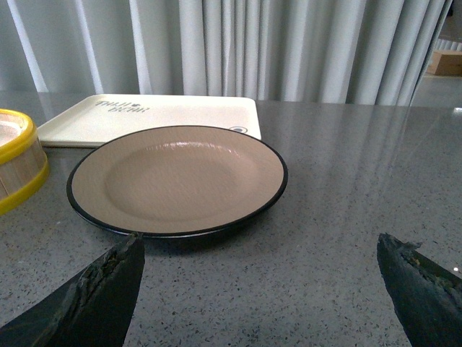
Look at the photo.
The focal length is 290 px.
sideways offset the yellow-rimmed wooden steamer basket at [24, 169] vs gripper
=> Left: 24.5 centimetres.
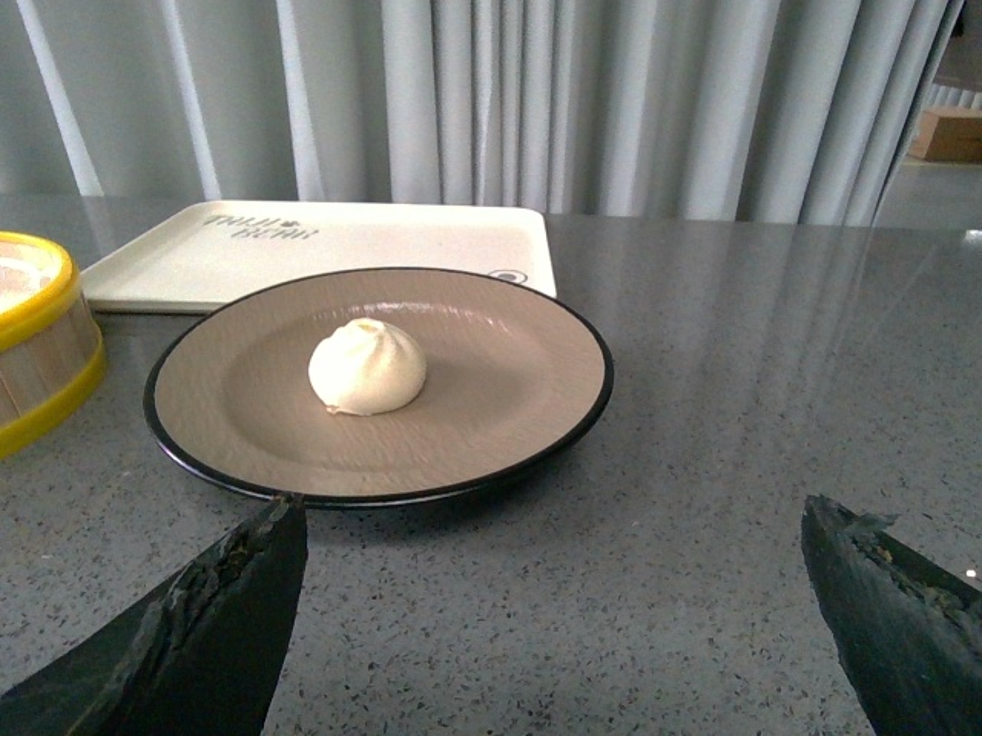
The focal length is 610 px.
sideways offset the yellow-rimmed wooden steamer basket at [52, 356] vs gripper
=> Left: 24.3 centimetres.
